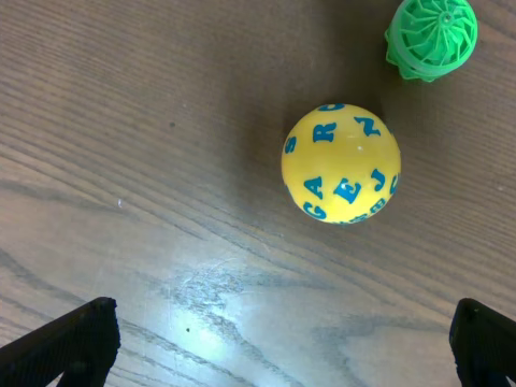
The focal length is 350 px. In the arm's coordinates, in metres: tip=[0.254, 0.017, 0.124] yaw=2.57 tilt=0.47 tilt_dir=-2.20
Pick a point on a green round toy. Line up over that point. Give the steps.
Green round toy: at (431, 33)
Where the gripper would land: (272, 247)
Gap right in the image ≈ 0.090 m
Gap up in the image ≈ 0.129 m
Image right, in the arm's axes = (cos(yaw), sin(yaw)) = (cos(2.57), sin(2.57)) = (-0.841, 0.541)
Image up, in the arm's axes = (-sin(yaw), cos(yaw)) = (-0.541, -0.841)
Move = gap right × image right + gap up × image up = 0.090 × (-0.841, 0.541) + 0.129 × (-0.541, -0.841) = (-0.145, -0.060) m
Goal = tip + move = (0.254, 0.017) + (-0.145, -0.060) = (0.109, -0.043) m
Length of the move = √((-0.145)² + (-0.060)²) = 0.157 m
Already lined up (within 0.02 m)? 0.157 ≥ 0.02, so no
